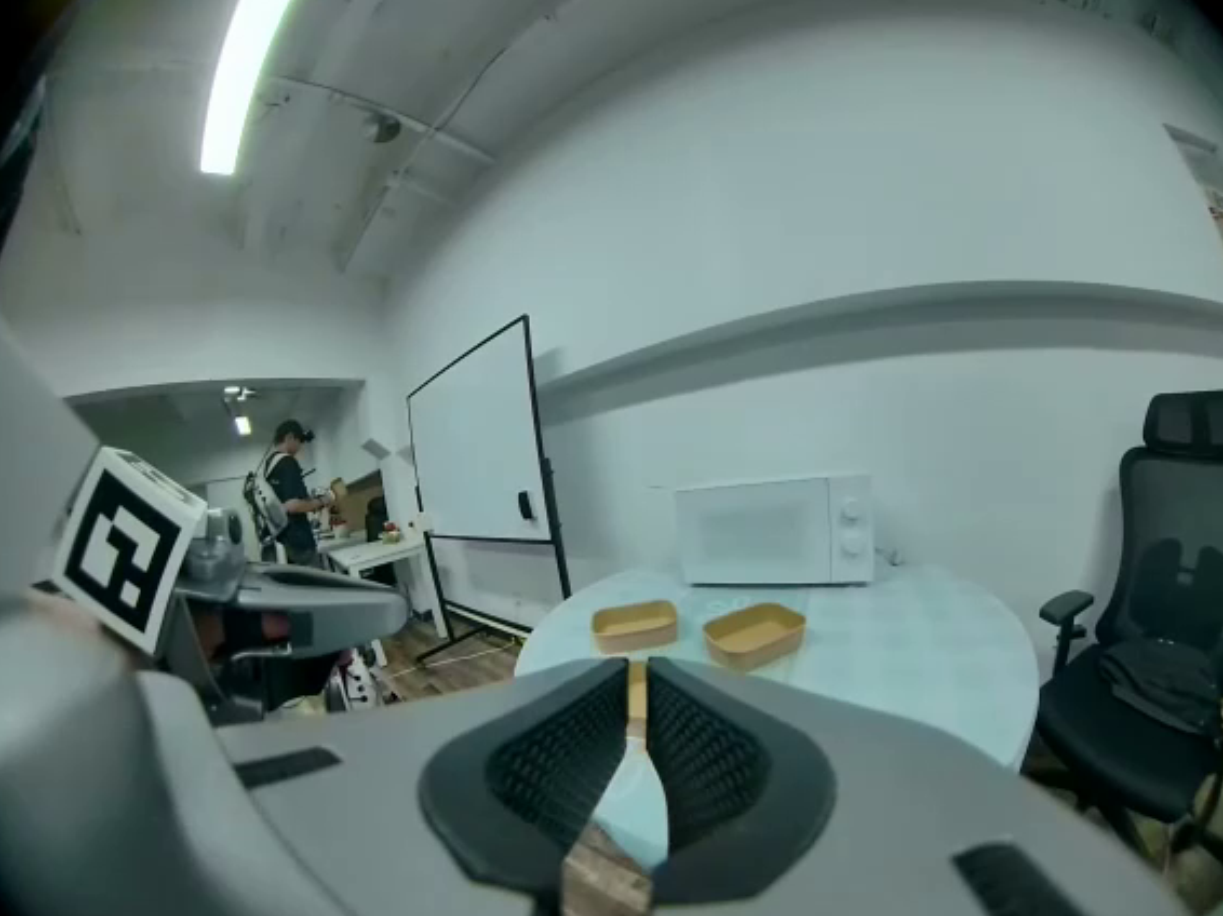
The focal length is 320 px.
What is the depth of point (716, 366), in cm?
108.1
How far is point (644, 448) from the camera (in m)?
1.283
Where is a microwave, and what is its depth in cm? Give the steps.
Pixel: (783, 530)
Edges: (679, 537), (872, 527)
Size in the image = √((872 - 679)² + (537 - 527)²) = 193 px
Real size ≈ 44.4 cm
Distance = focal length · real size / size in the image = 320 · 44.4 / 193 = 73.6 cm
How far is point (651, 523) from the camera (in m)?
1.324
